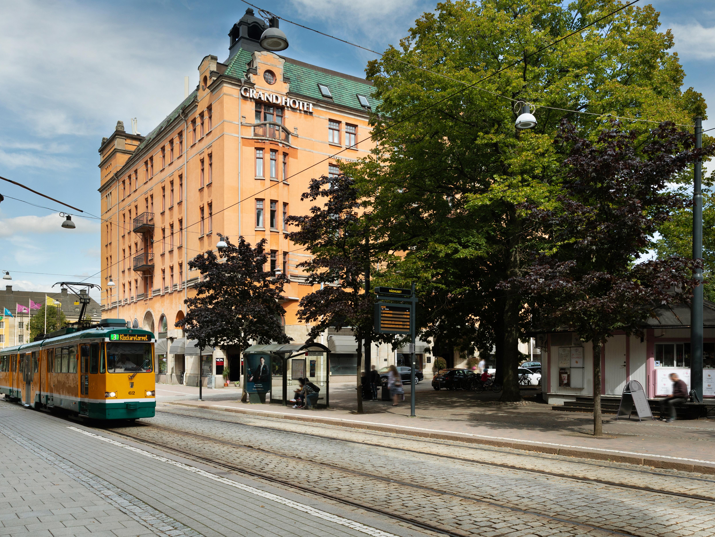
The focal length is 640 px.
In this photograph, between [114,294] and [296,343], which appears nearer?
[296,343]

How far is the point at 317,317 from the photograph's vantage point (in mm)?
22435

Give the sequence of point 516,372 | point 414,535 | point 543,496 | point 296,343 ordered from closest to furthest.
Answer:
point 414,535
point 543,496
point 516,372
point 296,343

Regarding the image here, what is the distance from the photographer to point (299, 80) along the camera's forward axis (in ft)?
161

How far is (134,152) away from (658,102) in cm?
5264

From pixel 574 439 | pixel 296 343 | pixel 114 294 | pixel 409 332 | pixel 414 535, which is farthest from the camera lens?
pixel 114 294

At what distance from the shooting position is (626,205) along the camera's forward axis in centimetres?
1418

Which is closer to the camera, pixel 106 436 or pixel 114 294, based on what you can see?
pixel 106 436

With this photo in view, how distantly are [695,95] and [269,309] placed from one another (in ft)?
64.3

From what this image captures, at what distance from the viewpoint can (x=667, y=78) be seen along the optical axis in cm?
2329

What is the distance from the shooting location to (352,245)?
909 inches

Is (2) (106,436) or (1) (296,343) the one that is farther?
(1) (296,343)

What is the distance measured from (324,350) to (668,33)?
17.6 metres

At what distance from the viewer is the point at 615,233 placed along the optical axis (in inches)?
570

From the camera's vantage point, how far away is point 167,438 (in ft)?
49.6

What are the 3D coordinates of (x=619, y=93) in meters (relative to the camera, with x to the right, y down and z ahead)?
(8.55, -5.71, 21.05)

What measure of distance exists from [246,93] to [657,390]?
3348 centimetres

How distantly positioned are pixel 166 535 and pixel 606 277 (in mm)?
10817

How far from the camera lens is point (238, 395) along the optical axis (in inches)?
1389

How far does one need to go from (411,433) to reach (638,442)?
5.30 m

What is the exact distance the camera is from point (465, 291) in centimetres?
2329

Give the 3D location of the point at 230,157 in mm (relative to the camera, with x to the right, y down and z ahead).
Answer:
(-8626, -7526, 43348)

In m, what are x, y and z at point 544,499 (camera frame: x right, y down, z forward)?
(2.39, 2.95, 8.25)
